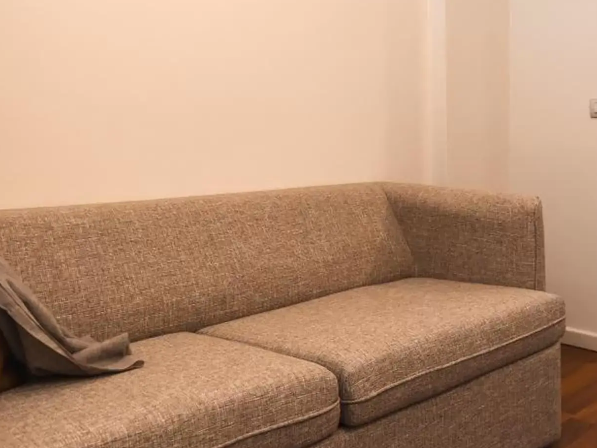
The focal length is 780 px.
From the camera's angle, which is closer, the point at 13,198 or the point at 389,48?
the point at 13,198

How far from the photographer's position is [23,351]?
161cm

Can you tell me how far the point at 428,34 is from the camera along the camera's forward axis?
3.09 meters

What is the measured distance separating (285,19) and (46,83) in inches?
32.8

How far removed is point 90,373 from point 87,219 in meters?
0.48

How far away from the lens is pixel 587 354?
10.4 feet

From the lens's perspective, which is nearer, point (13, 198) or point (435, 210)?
point (13, 198)

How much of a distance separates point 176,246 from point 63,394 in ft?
2.11

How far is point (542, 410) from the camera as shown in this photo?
2.15 metres

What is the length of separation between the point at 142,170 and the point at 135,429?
108 cm

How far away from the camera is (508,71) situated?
3.33 metres

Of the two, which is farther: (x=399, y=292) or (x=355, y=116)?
(x=355, y=116)

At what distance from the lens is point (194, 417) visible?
1431 mm

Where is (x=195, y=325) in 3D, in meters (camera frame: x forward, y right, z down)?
(2.11, -0.25, 0.26)

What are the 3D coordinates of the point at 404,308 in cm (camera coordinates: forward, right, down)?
(209, 29, 23)

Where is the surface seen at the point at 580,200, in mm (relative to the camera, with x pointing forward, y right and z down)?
(3149, 1195, -101)

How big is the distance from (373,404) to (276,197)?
2.92 ft

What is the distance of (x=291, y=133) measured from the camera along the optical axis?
268cm

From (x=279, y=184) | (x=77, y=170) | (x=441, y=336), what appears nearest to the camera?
(x=441, y=336)

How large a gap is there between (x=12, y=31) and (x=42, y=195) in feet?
1.34

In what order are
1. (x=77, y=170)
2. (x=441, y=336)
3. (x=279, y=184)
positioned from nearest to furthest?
(x=441, y=336), (x=77, y=170), (x=279, y=184)

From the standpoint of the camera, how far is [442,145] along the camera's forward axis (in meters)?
3.10

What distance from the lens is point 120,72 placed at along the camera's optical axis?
89.3 inches
